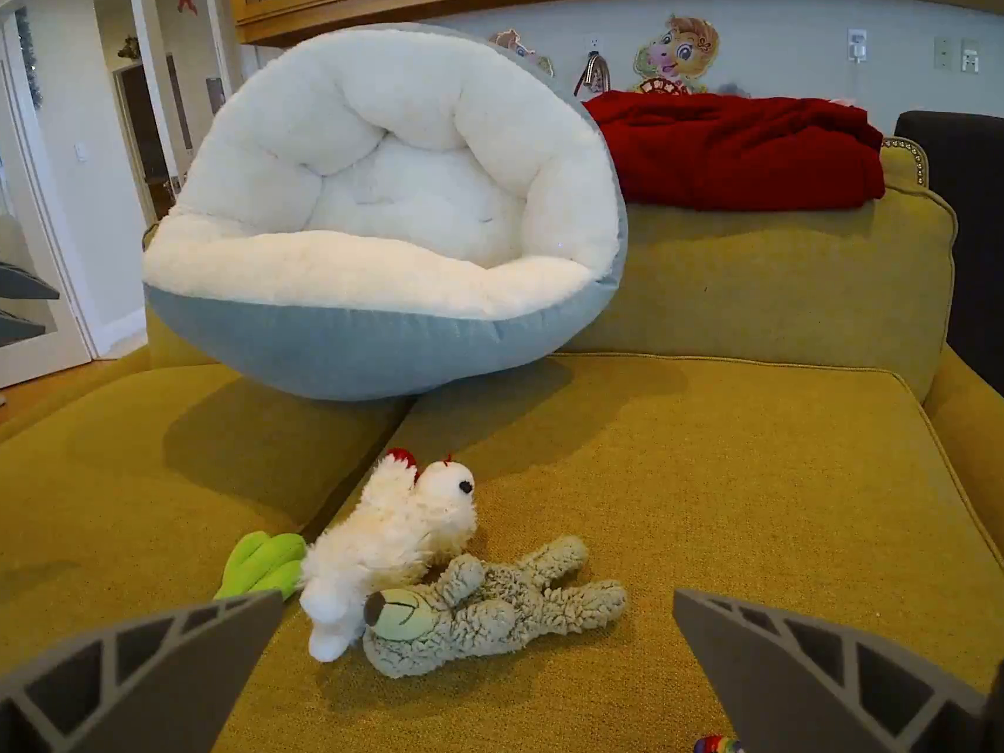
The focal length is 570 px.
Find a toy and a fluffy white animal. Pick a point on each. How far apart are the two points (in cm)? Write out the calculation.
Toy: at (485, 609), depth ~ 31.0 cm
Fluffy white animal: at (412, 520), depth ~ 37.1 cm
Offset in the image plane ~ 6.2 cm
Depth offset = 37.1 - 31.0 = 6.1 cm
Distance = sqrt(offset in the image plane**2 + depth offset**2) = sqrt(6.2**2 + 6.1**2) = 8.7 cm
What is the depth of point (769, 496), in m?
0.433
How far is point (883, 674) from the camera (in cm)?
6.8
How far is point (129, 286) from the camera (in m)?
3.463
